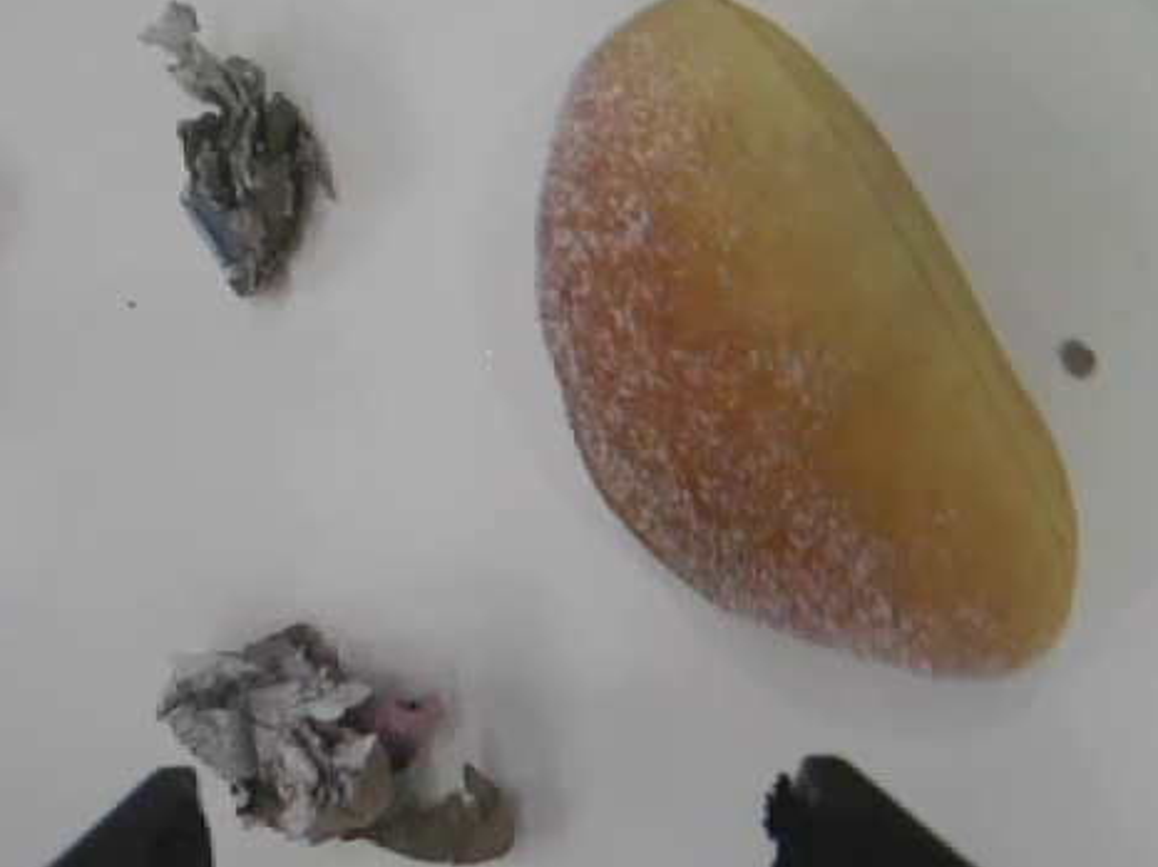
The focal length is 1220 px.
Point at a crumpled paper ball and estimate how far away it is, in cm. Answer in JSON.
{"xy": [296, 731], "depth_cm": 22.9}
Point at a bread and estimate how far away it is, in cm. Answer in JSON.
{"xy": [806, 344], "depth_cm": 16.9}
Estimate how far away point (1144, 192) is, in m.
0.218
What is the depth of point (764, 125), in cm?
17.5
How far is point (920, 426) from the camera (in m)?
0.172
